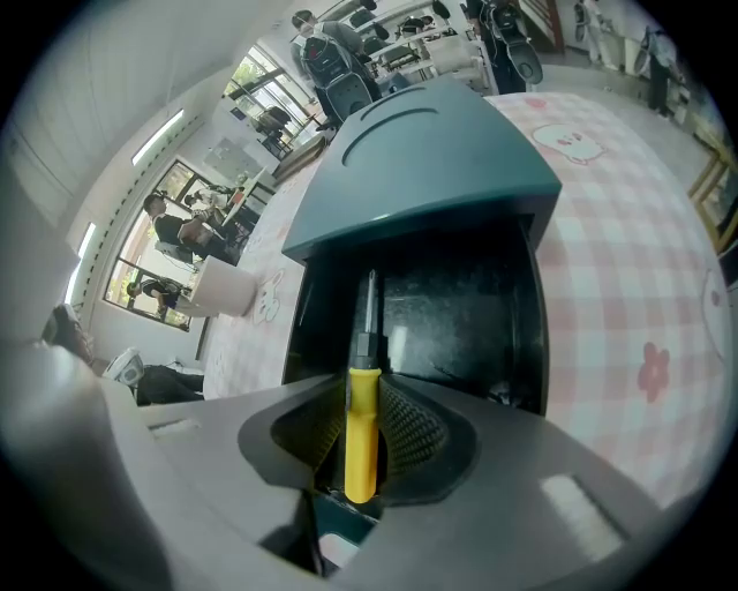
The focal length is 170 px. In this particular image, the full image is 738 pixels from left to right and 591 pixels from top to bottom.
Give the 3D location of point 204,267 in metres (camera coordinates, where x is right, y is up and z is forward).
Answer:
(-0.238, 0.038, 0.206)

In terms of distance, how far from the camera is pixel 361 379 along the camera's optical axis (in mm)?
98

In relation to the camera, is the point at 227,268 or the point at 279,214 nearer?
the point at 227,268

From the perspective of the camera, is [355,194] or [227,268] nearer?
[355,194]

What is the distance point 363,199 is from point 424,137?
55 millimetres

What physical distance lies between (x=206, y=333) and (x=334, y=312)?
520.1 centimetres

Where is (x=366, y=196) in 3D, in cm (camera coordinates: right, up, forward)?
(0.1, 5.1, 8.6)

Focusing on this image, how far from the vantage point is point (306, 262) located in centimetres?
12.0

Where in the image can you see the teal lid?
(416, 162)

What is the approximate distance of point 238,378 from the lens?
22.6 centimetres

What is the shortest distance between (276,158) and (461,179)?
6.044 metres

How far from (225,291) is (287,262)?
11.1 cm

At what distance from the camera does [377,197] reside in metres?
0.081

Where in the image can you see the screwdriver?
(362, 428)

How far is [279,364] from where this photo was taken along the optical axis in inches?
7.14

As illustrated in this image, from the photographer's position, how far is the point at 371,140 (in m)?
0.112

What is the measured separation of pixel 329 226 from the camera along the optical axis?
93mm

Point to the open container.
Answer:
(461, 312)

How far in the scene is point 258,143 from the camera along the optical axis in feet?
11.573

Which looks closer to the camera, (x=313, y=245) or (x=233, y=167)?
(x=313, y=245)
